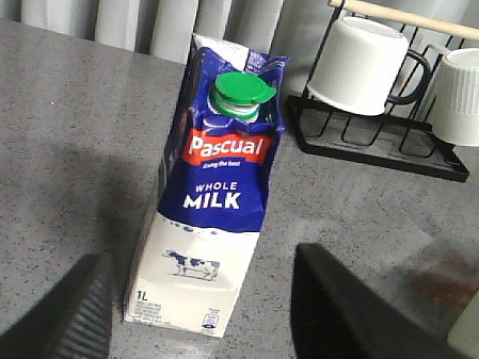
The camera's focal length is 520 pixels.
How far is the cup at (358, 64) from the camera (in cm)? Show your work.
Actual size ≈ 13.0 cm
Edge pixels: (322, 50), (424, 92)
Size in the image = √((424 − 322)² + (92 − 50)²) = 110 px
Depth = focal length × actual size / size in the image = 520 × 13.0 / 110 = 61.5 cm
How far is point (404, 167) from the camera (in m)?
0.680
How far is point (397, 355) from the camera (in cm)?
7.4
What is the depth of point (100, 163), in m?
0.526
